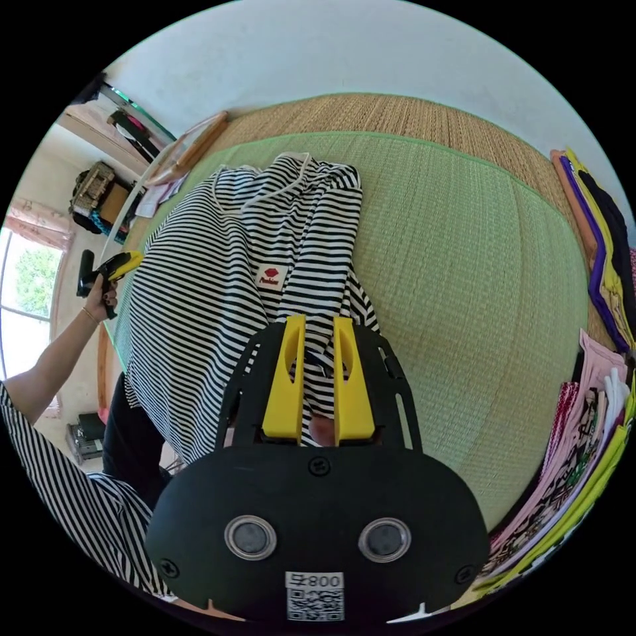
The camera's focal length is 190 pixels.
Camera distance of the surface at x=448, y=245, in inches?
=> I'd say 6.0 in.
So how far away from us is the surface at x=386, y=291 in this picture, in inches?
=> Around 6.5 in.
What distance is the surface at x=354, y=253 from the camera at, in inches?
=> Somewhere near 7.1 in.
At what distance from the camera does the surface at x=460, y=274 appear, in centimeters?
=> Depth: 14.5 cm.
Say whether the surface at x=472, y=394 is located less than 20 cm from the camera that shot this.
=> Yep
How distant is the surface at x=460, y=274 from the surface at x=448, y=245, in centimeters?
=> 3.3 cm
